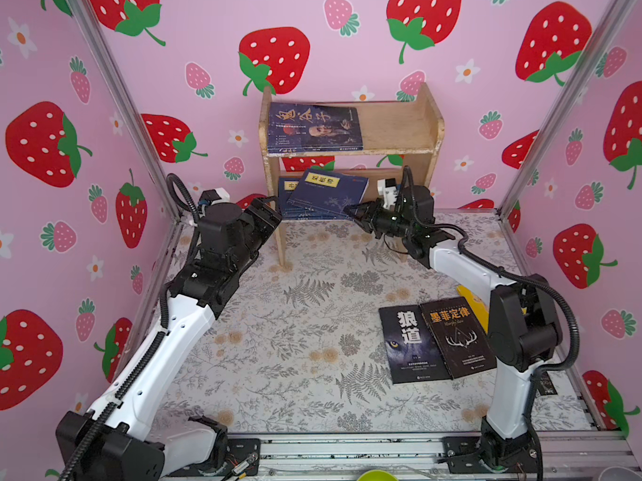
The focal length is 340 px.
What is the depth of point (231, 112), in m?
0.972
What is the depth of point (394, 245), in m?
1.147
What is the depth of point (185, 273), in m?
0.530
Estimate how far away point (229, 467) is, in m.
0.731
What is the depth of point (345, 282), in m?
1.057
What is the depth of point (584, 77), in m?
0.880
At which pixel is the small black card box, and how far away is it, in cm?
(546, 387), 83.4 cm
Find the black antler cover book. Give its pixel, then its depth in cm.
(449, 322), 94.6 cm
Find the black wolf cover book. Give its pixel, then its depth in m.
(413, 356), 0.886 m
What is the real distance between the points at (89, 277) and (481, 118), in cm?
113.8
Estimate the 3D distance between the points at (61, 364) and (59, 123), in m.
0.514
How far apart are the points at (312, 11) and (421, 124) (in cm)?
36.6
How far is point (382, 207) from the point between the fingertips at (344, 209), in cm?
10.2
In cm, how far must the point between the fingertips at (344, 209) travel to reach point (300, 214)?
11.7
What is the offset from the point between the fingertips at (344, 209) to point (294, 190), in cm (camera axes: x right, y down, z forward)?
-13.3, -6.0, 5.9
